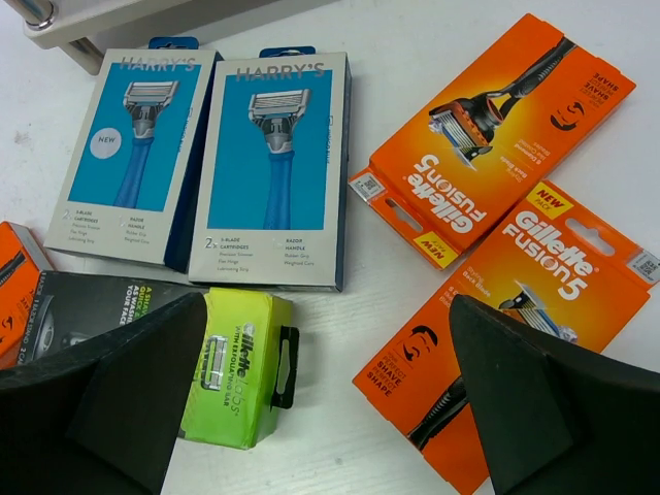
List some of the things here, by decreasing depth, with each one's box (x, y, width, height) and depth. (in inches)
blue Harry's razor box: [45, 50, 174, 221], 12.9 in
blue Harry's razor box: [189, 50, 162, 241], 11.9 in
orange Gillette razor box: [351, 14, 284, 255], 11.7 in
orange Gillette razor box: [354, 182, 306, 312], 10.6 in
green and black razor box: [19, 271, 280, 178], 10.2 in

